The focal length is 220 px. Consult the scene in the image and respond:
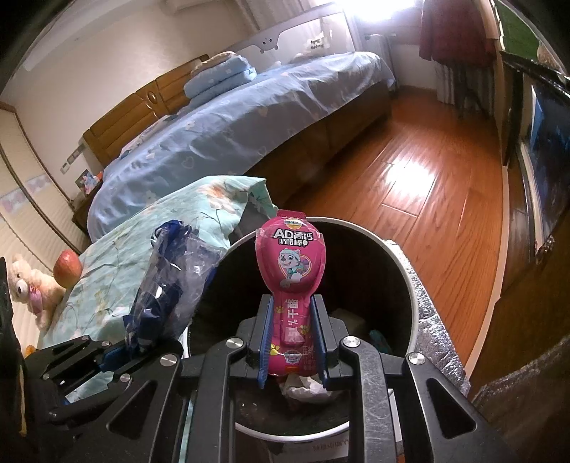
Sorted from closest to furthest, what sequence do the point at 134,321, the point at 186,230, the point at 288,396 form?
1. the point at 134,321
2. the point at 186,230
3. the point at 288,396

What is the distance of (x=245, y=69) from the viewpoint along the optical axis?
4.117ft

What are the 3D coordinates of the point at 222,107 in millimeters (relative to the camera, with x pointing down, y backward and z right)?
(-452, -596, -218)

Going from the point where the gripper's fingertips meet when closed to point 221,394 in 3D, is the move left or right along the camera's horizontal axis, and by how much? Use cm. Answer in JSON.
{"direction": "left", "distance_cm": 2.2}

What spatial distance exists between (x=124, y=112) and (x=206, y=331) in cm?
262.9

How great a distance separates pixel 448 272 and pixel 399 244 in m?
0.200

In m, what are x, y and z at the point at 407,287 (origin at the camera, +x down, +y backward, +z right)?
(0.032, -0.144, 0.088)

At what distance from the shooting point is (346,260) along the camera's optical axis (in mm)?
224

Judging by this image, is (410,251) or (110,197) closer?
(110,197)

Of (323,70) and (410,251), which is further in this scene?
(323,70)

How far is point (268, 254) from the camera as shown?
129 millimetres

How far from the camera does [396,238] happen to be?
0.697 meters

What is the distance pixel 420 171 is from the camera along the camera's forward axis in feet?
2.805

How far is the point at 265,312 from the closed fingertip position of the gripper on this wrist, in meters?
0.031

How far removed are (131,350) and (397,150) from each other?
1.266 metres

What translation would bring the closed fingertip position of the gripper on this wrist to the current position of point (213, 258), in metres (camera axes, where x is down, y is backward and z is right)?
(-0.027, -0.007, -0.050)

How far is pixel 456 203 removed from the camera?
68.4 cm

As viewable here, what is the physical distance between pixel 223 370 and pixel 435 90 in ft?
8.042

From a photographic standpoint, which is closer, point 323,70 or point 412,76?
point 323,70

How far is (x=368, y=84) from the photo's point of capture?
933 mm

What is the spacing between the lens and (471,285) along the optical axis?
1.616 feet

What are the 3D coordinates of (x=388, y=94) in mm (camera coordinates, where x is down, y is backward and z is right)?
(-1043, -1150, 690)

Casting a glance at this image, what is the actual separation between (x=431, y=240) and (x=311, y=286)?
2.305 feet

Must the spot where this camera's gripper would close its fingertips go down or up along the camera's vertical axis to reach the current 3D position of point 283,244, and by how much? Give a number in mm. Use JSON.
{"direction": "up", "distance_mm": 37}

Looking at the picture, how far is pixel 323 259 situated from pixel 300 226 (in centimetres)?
2.6

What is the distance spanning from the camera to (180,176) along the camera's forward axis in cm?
54.3

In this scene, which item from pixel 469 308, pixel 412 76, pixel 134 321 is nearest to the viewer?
pixel 134 321
